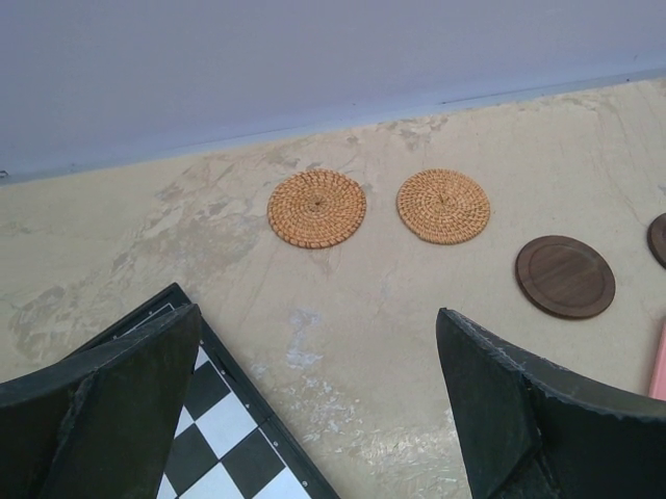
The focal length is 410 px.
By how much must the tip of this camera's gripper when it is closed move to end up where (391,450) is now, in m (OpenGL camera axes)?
(0.049, -0.131, -0.168)

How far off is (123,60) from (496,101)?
0.451m

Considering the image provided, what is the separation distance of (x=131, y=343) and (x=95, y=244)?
396mm

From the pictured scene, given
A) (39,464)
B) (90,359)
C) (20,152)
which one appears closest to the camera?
(39,464)

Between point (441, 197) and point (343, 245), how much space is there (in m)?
0.121

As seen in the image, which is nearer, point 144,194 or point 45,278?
point 45,278

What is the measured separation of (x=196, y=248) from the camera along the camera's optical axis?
0.428 meters

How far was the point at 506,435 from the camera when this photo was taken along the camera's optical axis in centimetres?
8.9

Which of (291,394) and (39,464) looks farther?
(291,394)

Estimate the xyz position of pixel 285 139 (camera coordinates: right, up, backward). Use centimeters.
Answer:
(-6.8, 14.2, -50.9)

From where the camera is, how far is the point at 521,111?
20.28 inches

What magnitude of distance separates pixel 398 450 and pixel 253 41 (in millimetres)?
428

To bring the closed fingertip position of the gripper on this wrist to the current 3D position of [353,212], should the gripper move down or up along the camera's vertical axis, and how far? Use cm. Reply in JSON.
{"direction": "up", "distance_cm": 6.7}

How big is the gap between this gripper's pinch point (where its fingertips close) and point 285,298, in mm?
247

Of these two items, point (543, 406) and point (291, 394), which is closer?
point (543, 406)

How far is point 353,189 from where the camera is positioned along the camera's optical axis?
45.4 centimetres

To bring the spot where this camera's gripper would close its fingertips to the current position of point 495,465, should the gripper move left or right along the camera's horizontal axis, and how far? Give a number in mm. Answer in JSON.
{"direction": "right", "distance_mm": 45}

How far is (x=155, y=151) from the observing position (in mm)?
516

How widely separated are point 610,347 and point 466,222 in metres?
0.170

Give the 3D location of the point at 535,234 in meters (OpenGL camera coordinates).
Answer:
(0.202, 0.019, -0.416)

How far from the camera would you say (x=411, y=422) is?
1.071 ft

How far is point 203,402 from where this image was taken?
0.322 m

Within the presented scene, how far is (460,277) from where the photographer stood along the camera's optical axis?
15.52 inches

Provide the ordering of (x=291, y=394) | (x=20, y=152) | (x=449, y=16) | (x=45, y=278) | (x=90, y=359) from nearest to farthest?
(x=90, y=359) < (x=291, y=394) < (x=45, y=278) < (x=449, y=16) < (x=20, y=152)

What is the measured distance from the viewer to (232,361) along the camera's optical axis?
34.0cm

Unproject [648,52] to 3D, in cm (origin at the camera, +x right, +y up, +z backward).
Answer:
(42.3, 27.4, -55.0)

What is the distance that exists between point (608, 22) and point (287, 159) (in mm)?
433
